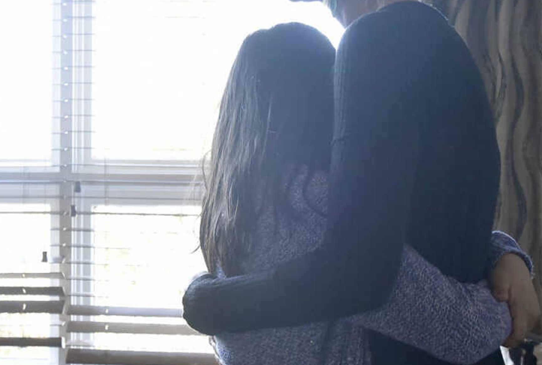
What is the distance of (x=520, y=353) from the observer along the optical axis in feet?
5.99

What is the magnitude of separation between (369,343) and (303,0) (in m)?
0.45

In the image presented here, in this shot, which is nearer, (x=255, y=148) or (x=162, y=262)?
(x=255, y=148)

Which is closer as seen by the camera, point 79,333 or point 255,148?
point 255,148

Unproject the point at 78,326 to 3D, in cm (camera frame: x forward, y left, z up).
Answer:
(231, 53, -40)

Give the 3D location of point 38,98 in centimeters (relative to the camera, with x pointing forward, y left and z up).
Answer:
(236, 66, 24)

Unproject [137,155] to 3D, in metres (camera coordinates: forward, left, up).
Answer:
(2.38, 0.38, 0.08)

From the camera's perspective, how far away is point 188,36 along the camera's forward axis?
2338 mm

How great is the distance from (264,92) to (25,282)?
156 centimetres

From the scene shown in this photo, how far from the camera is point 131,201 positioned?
2.38 m

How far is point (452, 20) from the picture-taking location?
222 centimetres

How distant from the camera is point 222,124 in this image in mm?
1033

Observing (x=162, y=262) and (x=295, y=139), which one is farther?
(x=162, y=262)

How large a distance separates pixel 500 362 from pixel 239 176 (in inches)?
14.6

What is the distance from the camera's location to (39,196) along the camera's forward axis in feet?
7.75

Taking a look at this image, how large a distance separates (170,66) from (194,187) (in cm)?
34

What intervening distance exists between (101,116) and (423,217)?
156 centimetres

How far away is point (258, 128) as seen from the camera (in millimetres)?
985

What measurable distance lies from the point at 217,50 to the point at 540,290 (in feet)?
3.37

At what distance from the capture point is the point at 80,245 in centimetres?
235

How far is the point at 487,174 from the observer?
3.23ft
